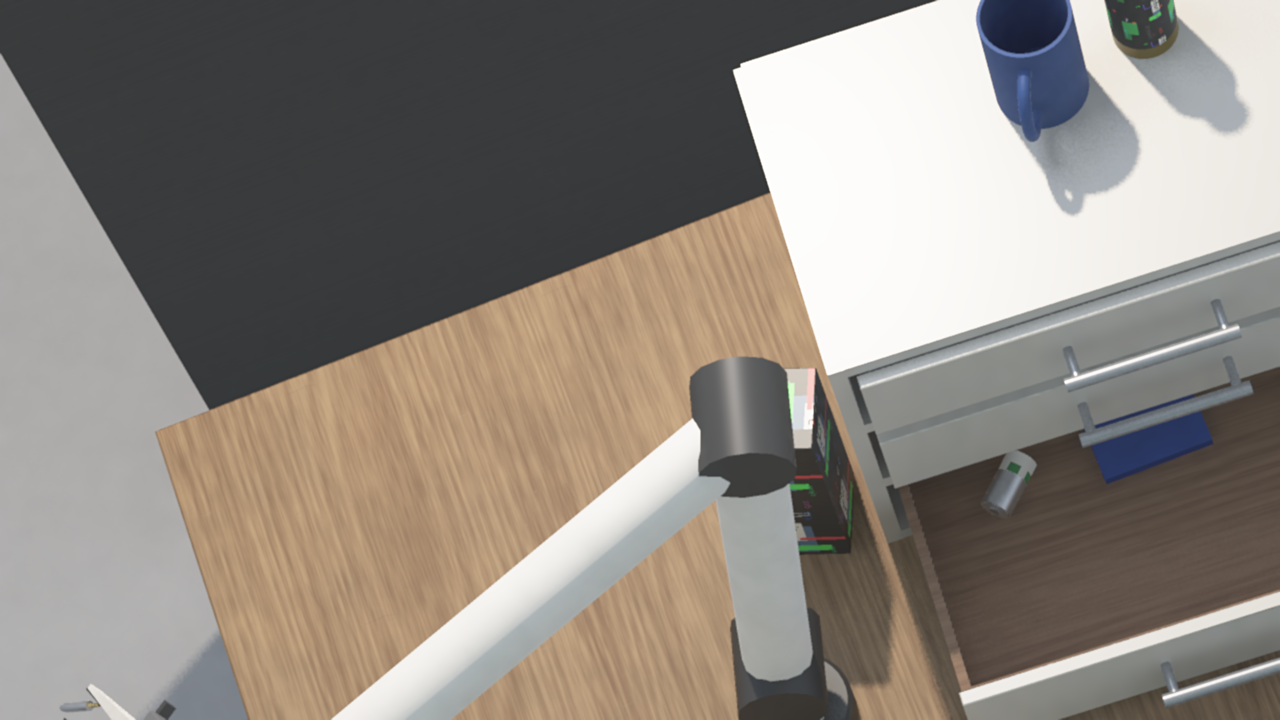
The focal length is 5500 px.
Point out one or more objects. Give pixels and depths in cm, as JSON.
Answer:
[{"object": "plug", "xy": [78, 706], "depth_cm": 425.6}, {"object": "battery", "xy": [1008, 484], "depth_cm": 440.2}]

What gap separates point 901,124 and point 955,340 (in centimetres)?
19.0

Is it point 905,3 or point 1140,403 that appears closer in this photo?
point 1140,403

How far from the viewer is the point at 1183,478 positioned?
14.447 ft

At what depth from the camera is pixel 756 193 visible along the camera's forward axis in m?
5.25

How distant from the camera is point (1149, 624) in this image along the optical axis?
4352 millimetres

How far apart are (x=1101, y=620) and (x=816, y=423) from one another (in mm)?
284

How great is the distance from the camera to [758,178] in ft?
17.15

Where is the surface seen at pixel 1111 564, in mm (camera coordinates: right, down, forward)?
(376, 163, 4382)

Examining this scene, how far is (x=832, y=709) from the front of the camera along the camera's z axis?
4351 mm

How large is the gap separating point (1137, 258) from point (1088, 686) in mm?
354

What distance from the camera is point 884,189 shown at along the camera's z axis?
4240 millimetres

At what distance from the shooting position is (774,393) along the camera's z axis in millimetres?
3908

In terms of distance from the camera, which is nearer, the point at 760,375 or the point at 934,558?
the point at 760,375

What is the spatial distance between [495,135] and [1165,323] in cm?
97.9

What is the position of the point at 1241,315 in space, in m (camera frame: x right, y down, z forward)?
(0.463, -0.034, 4.235)

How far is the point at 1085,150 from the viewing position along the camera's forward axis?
422.2cm

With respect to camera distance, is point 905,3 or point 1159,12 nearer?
point 1159,12
